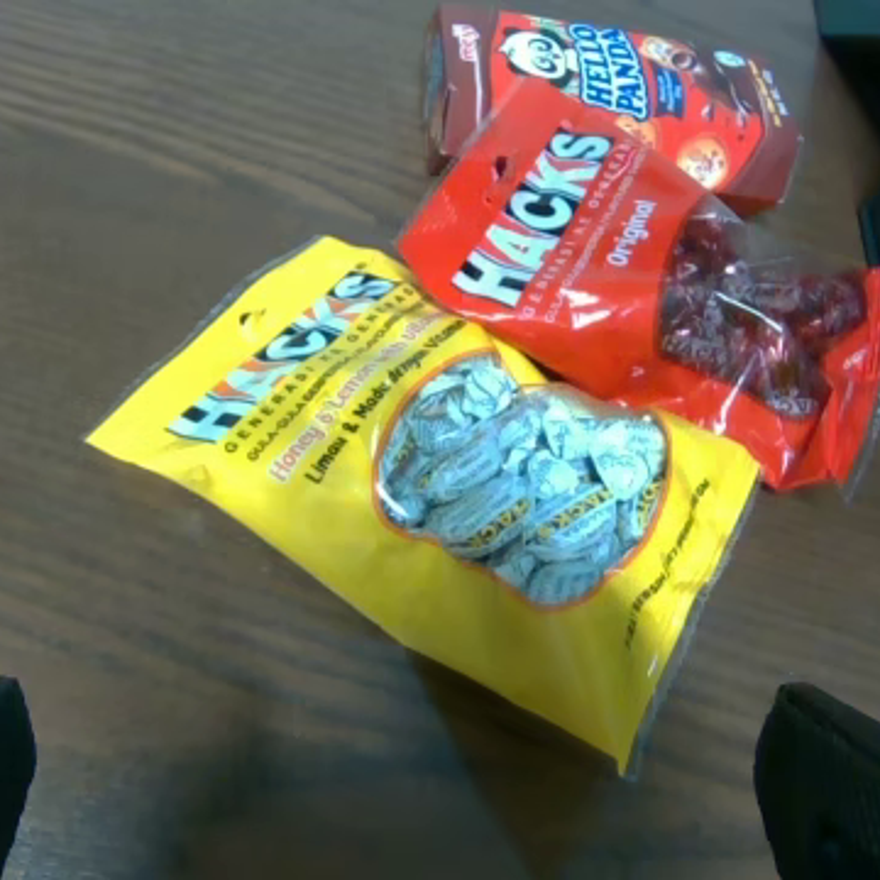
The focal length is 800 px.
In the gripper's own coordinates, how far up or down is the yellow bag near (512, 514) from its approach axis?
down: 26 mm
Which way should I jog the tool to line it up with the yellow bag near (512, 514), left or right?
right
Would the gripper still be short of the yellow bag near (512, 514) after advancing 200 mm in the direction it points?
nope
